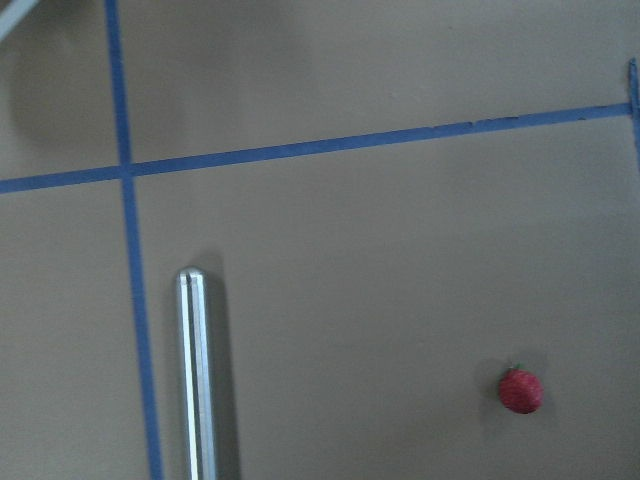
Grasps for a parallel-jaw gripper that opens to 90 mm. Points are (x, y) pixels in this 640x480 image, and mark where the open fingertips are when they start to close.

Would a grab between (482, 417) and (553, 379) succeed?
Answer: Yes

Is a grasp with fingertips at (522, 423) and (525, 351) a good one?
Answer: Yes

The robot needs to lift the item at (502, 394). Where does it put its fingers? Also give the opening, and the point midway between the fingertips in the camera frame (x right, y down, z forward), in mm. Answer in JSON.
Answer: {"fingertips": [[495, 418], [529, 357]], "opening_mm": 52, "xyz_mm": [144, 109, 349]}

